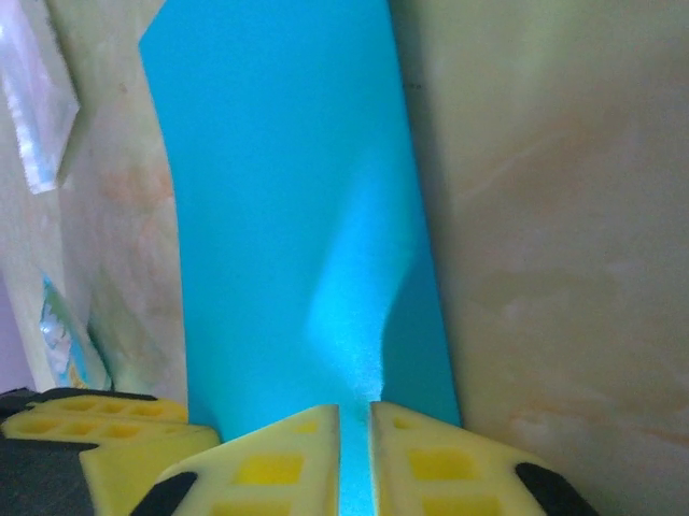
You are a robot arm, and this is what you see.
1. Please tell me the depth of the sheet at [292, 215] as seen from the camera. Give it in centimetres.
About 9.8 centimetres
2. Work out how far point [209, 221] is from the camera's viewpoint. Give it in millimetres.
About 125 millimetres
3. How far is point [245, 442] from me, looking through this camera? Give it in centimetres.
About 7.4 centimetres
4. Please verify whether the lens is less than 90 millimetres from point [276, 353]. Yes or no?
No
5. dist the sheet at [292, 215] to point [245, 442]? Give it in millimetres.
About 50 millimetres
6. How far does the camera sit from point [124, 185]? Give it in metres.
About 0.167 metres
